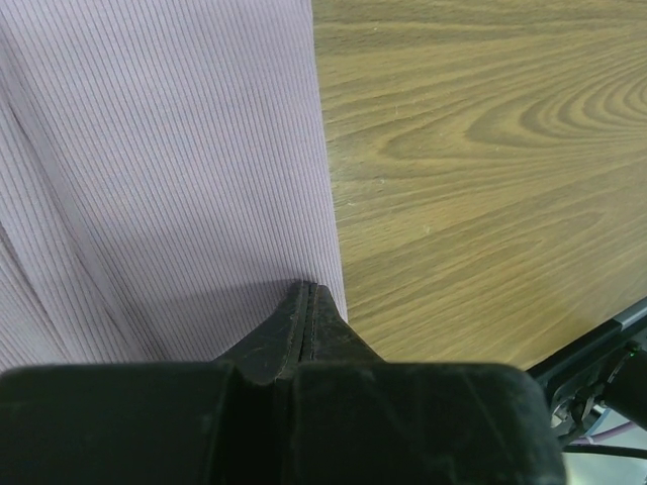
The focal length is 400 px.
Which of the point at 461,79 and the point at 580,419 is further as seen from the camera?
the point at 580,419

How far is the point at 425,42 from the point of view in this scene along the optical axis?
143 mm

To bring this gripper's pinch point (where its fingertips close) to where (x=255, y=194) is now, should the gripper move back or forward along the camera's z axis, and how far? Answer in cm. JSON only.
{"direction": "back", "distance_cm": 2.0}

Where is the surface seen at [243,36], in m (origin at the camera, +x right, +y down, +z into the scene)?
(-0.023, -0.059, 0.110)

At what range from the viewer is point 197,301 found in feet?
0.435

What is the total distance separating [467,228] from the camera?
7.69 inches

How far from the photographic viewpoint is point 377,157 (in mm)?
152

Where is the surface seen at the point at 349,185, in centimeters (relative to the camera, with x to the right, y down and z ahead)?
(0.9, -2.4, 15.0)

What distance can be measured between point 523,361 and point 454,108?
0.205 m

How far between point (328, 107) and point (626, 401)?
14.92 inches

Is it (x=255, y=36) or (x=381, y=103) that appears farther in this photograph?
(x=381, y=103)

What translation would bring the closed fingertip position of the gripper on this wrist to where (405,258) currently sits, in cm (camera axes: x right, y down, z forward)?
(4.2, -1.2, 3.1)

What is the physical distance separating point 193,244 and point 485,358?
0.680 ft

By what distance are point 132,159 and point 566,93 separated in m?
0.201

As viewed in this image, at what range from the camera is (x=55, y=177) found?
100mm

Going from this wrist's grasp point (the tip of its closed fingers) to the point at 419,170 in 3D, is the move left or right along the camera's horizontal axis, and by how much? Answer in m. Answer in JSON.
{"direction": "right", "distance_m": 0.044}

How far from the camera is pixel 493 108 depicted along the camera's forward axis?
173mm

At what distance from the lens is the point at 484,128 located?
0.575ft

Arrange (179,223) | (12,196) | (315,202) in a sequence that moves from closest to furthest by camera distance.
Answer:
(12,196), (179,223), (315,202)

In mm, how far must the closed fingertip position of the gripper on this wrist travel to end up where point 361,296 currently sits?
34

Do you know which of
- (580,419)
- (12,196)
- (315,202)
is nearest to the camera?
(12,196)

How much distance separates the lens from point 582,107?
206 mm

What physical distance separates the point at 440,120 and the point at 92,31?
12.2 cm

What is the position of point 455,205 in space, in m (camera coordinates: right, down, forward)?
(0.060, -0.020, 0.184)

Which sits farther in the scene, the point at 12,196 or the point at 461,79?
the point at 461,79

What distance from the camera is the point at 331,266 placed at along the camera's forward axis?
0.518ft

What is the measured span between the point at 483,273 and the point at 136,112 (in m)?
0.184
